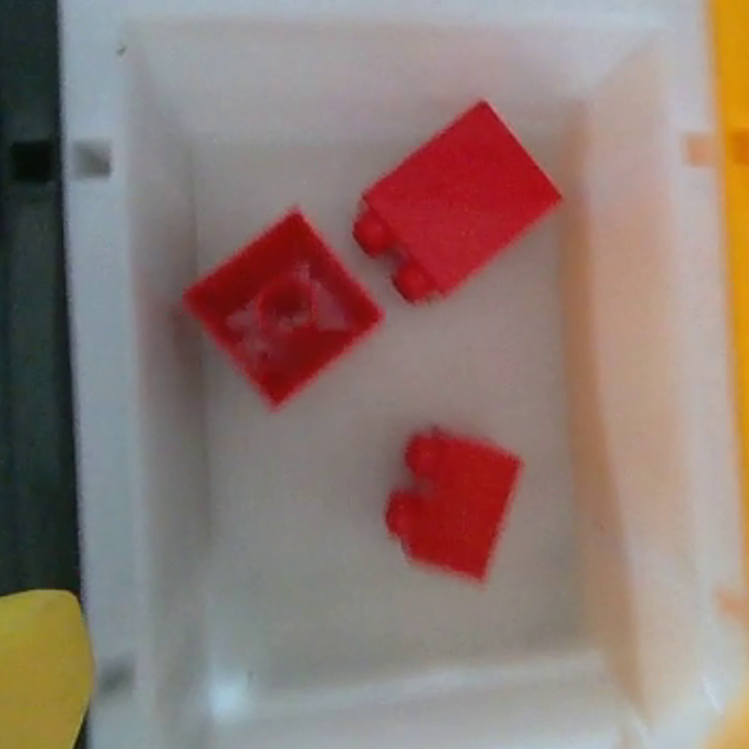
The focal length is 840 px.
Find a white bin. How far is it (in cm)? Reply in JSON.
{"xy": [298, 675], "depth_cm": 22.1}
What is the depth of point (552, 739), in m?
0.19
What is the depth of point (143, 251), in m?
0.16
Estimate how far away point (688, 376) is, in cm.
16.1
